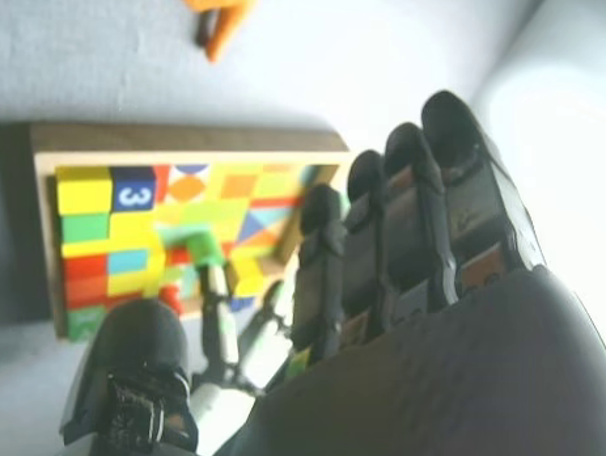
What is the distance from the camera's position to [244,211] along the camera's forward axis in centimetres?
28.9

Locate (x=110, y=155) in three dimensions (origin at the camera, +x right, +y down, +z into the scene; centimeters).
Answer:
(-8.5, -3.2, 19.8)

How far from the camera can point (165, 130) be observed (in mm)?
216

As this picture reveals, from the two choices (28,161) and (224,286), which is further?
(224,286)

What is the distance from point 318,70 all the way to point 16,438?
48.7 cm

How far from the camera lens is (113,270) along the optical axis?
0.255 metres

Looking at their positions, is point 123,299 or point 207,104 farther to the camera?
point 123,299

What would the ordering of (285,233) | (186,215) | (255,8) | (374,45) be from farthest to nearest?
(285,233) → (186,215) → (374,45) → (255,8)

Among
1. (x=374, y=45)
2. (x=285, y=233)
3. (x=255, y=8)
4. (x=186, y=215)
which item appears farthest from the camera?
(x=285, y=233)

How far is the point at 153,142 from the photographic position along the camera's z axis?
0.687 feet

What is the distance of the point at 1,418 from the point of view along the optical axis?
0.399m

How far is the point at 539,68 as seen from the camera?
10.33 inches

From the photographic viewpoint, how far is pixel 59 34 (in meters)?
0.170

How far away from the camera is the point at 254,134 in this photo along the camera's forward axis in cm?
23.7

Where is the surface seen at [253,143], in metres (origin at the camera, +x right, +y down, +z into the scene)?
(-0.026, -0.044, 0.231)

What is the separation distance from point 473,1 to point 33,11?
201 mm

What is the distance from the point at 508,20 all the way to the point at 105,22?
0.691 feet

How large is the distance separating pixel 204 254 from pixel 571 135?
0.250m

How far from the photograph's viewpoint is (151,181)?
0.213m

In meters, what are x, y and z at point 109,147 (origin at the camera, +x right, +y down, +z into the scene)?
(-0.086, -0.036, 0.199)

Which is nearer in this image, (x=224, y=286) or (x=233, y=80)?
(x=233, y=80)

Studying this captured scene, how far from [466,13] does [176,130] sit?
165 millimetres

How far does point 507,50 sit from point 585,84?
1.99 inches
